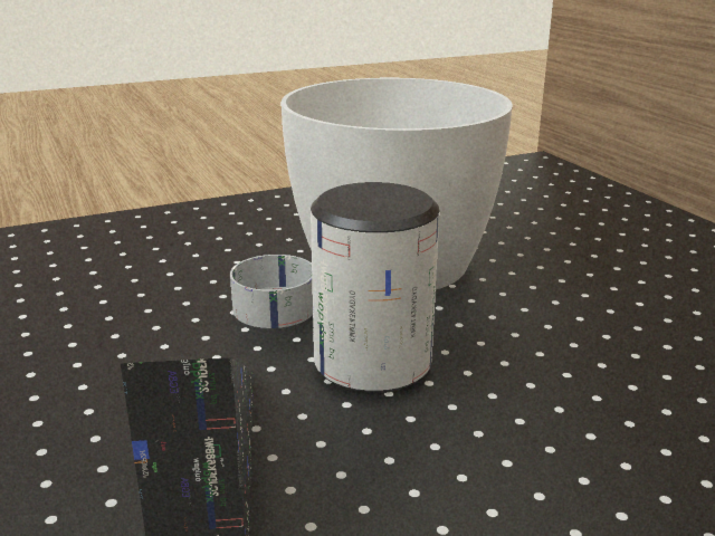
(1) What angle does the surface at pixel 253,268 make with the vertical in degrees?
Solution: 0 degrees
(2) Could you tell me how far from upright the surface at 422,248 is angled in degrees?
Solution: 0 degrees
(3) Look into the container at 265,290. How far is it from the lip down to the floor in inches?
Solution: 1.0 inches
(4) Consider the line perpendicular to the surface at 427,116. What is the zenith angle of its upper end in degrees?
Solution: 86 degrees
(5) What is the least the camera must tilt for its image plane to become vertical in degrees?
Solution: 25 degrees
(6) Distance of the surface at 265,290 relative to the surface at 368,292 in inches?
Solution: 4.5 inches
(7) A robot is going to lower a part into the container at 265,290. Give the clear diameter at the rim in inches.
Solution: 2.3 inches
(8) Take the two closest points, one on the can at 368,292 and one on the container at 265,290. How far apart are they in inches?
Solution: 1.4 inches
